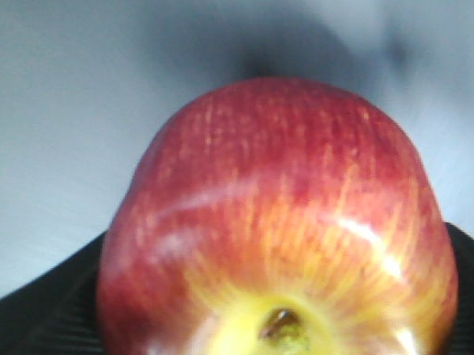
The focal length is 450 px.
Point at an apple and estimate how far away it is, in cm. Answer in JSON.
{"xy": [277, 241], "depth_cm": 7.6}
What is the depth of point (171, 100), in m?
0.168
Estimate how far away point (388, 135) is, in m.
0.092
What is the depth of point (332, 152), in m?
0.082
